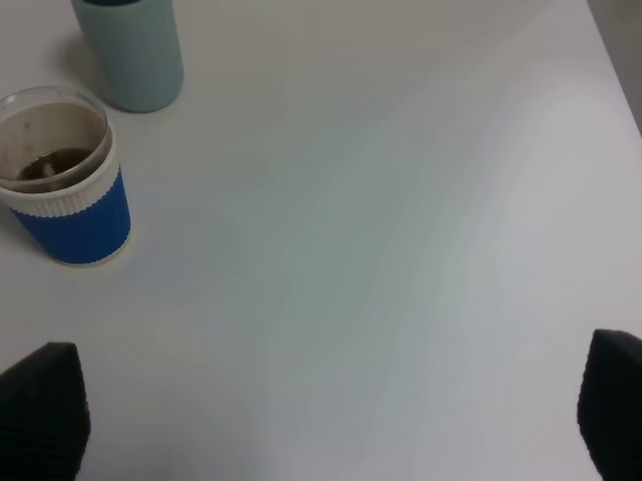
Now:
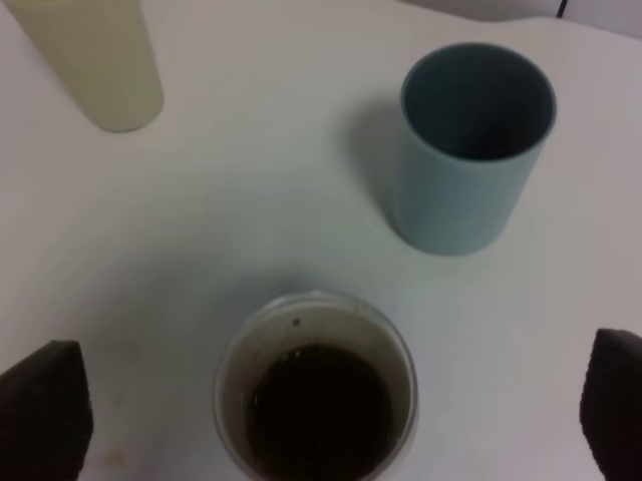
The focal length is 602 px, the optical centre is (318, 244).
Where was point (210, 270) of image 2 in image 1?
out of view
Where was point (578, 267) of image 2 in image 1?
[245, 102]
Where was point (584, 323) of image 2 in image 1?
[253, 129]
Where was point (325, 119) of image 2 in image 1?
[55, 55]
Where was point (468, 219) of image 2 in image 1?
[153, 65]
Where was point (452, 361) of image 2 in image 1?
[174, 166]
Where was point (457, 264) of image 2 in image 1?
[168, 115]
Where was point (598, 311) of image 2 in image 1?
[261, 121]
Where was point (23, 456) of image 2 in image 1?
on the gripper
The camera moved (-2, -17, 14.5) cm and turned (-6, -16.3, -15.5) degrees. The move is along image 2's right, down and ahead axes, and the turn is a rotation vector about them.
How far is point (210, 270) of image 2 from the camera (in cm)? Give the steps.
In image 1: out of view, so can't triangulate
Estimated depth: about 33.8 cm
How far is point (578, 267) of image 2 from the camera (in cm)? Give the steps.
In image 1: (245, 102)
Lens distortion: small
Without the rotation = (245, 102) rotated by (6, 16.3, 15.5) degrees = (468, 40)
Disparity in y = 40 - 267 = -227 px
Pixels from centre = 40 - 244 = -204 px
Depth = (focal length * move down - pixels from centre * move ahead) / disparity = (602 * (-17) - (-204) * 14.5) / (-227) = (-10234 - (-2958)) / (-227) = -7276 / (-227) = 32.1 cm
